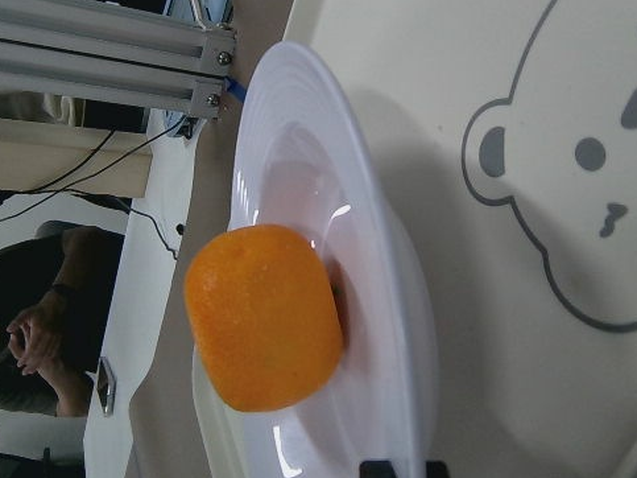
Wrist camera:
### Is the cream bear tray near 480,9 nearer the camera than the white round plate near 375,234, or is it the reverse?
The white round plate is closest.

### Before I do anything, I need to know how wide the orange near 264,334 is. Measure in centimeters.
Somewhere near 5.0 cm.

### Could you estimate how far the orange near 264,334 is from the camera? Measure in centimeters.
Depth: 20.5 cm.

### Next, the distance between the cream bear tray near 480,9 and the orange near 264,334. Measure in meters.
Estimated: 0.136 m.

